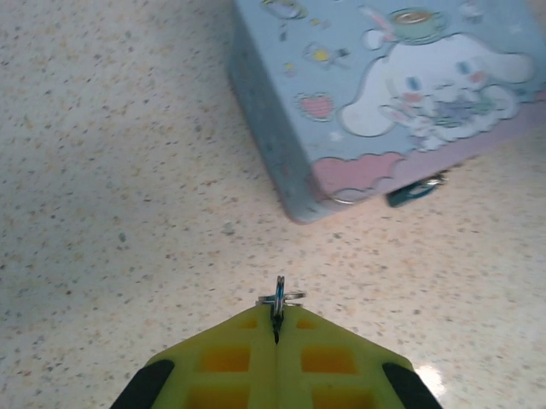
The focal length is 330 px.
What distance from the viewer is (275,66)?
15.8 centimetres

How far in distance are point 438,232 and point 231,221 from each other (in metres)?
0.15

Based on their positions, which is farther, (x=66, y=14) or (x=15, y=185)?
(x=66, y=14)

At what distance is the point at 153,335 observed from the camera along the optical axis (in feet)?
0.62

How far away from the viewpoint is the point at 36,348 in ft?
0.59

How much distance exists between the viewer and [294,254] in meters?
0.22

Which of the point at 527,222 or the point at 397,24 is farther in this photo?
the point at 527,222

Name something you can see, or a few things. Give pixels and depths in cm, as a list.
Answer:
- tin (409, 85): 17.0 cm

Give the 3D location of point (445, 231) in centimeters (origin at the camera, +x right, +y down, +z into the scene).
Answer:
(12.6, 2.0, 24.0)

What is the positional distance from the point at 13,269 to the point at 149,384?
0.18 metres

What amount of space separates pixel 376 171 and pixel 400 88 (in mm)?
49

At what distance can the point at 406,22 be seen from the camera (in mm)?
179

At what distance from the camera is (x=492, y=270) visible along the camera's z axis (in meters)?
0.24

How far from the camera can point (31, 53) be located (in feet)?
0.70

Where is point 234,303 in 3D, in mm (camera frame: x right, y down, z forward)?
(-24, 61, 203)

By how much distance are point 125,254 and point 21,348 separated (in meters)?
0.07

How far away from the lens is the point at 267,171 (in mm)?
225

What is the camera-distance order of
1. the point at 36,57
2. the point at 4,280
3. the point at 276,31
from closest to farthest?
the point at 276,31, the point at 4,280, the point at 36,57
